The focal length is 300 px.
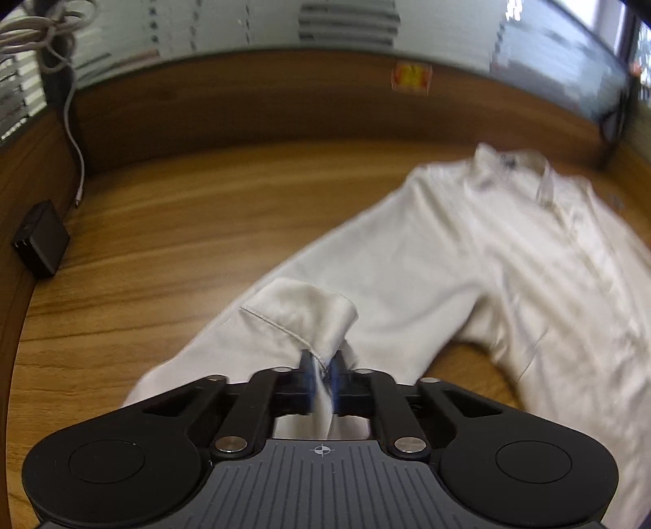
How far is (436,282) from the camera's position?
8.99 inches

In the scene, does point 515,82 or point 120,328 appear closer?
point 120,328

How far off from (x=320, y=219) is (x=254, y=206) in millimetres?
67

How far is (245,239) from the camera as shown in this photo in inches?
10.12

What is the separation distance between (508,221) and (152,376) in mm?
363

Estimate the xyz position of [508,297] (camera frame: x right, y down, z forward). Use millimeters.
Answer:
(157, 17, 224)

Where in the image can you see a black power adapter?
(41, 240)

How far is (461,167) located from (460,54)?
0.178 m

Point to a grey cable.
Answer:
[70, 134]

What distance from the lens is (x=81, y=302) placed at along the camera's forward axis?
0.658 ft

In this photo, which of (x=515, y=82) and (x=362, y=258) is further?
(x=515, y=82)

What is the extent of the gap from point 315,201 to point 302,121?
143mm

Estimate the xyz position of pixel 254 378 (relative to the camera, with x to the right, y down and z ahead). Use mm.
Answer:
(-22, 32, 91)

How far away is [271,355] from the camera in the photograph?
159mm

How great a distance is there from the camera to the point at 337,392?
3.58 inches

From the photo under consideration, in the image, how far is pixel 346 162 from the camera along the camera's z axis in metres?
0.351

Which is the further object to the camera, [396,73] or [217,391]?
[396,73]

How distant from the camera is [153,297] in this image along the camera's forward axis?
21.1cm

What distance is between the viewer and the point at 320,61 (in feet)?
0.981
